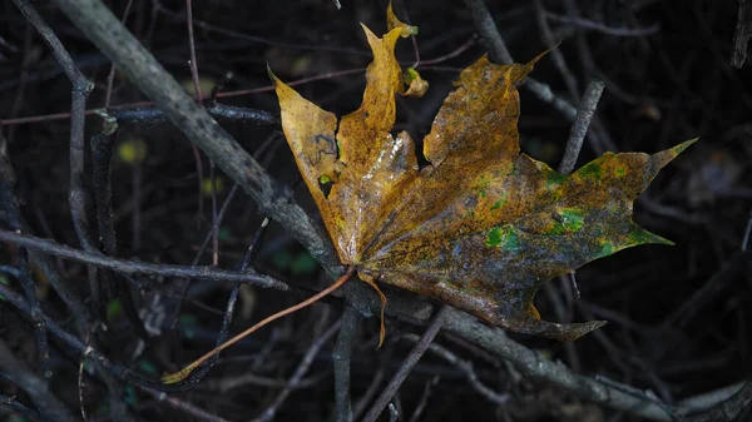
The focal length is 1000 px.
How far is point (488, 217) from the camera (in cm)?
37.8
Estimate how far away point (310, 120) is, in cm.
37.3
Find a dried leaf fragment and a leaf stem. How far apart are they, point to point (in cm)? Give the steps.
Dried leaf fragment: at (464, 195), depth ~ 38.0 cm
Leaf stem: at (255, 327), depth ~ 37.0 cm
Offset across the image ~ 9.2 cm
Depth offset = 38.0 - 37.0 = 1.0 cm
Total distance = sqrt(offset across the image**2 + depth offset**2) = sqrt(9.2**2 + 1.0**2) = 9.3 cm
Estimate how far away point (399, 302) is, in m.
0.40
